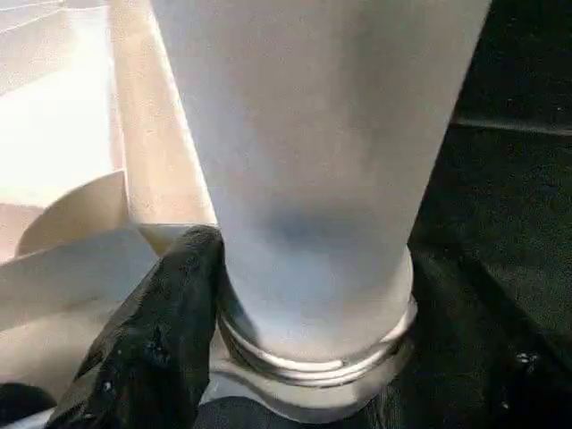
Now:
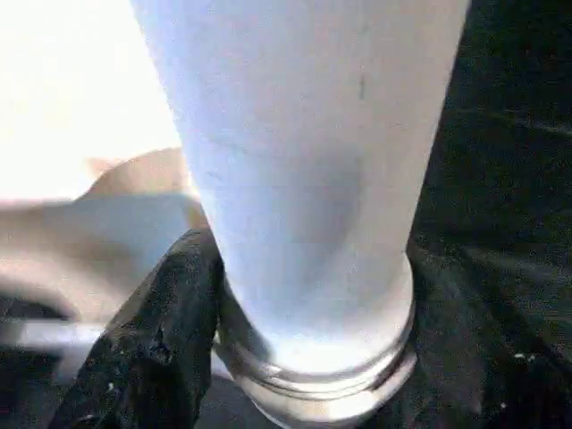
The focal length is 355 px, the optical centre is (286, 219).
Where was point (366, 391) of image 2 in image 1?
moved
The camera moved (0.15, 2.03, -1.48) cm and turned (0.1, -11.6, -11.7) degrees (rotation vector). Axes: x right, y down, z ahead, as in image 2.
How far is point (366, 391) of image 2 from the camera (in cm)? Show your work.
Same point in image 1: it moved, so can't triangulate
Estimated depth ~ 8.8 cm
